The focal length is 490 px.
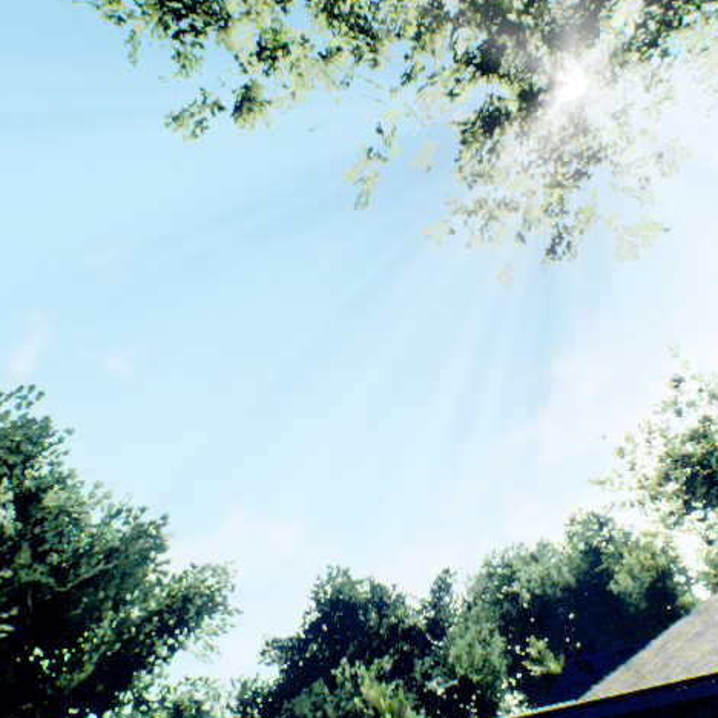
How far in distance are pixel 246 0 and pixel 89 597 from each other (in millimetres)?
29786

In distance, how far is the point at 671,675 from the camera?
14.5m

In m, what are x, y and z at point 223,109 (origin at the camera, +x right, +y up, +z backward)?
(-3.29, 6.12, -12.75)

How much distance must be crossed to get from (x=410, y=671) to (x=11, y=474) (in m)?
36.0

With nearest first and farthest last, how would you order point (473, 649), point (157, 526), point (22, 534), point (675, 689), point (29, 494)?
1. point (675, 689)
2. point (22, 534)
3. point (29, 494)
4. point (157, 526)
5. point (473, 649)

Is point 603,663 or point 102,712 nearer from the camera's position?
point 102,712

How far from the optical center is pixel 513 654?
7541 centimetres

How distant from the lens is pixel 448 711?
41.3 meters

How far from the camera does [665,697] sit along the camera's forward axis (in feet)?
18.0

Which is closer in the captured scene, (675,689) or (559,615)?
(675,689)

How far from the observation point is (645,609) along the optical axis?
241ft

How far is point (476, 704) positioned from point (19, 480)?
41.3 metres

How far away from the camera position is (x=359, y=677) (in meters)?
38.3

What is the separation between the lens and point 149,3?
1137 centimetres

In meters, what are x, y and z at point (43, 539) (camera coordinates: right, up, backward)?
(-16.39, -9.57, -26.52)

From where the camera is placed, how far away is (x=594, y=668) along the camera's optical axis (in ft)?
106

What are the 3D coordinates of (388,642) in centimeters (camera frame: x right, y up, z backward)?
(307, -2752, -4607)

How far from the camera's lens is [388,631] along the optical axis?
46.7 m

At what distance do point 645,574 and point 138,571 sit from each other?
7313cm

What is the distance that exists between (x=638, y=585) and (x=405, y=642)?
50.2m

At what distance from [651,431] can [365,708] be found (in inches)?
1249

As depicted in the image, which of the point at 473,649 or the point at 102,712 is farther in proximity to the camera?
the point at 473,649

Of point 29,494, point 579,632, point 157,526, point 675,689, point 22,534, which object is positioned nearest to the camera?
point 675,689
